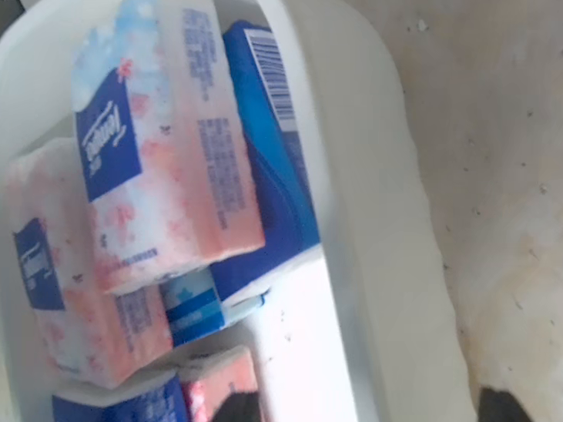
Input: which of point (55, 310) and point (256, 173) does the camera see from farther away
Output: point (55, 310)
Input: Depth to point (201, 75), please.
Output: approximately 14.3 cm
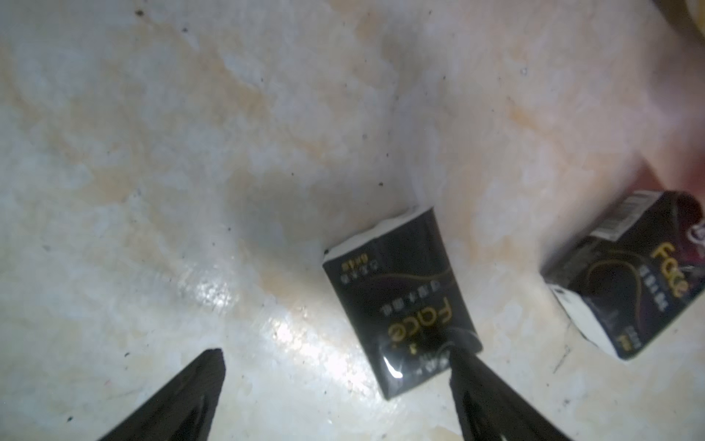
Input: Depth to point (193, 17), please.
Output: approximately 9.4 cm
